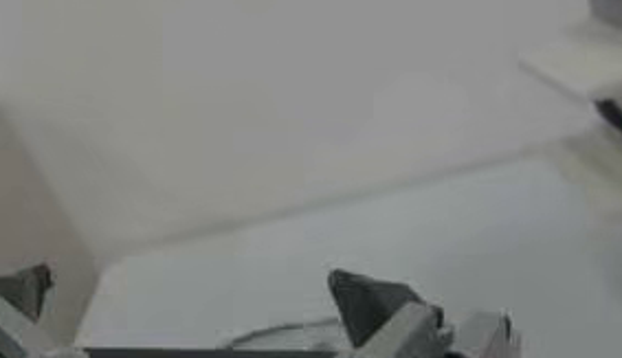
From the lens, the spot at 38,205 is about 28.5 inches away.
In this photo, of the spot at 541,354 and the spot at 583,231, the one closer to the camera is the spot at 541,354.
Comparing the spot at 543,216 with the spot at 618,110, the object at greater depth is the spot at 543,216.
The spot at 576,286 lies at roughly 20.9 inches from the camera.
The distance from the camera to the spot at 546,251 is 22.7 inches.
